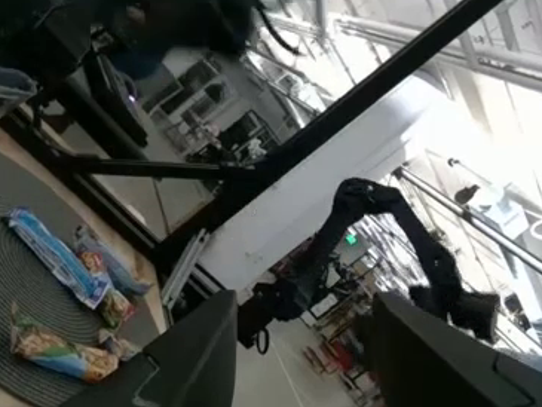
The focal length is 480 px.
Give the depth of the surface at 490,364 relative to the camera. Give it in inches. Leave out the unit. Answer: 2.7
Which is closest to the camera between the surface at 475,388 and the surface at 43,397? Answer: surface at 475,388
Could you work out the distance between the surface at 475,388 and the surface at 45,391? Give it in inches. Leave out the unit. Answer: 12.6
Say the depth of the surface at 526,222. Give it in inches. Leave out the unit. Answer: 156.5
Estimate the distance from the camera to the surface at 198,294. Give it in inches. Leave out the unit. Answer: 32.4
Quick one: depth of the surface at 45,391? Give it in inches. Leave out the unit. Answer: 12.2
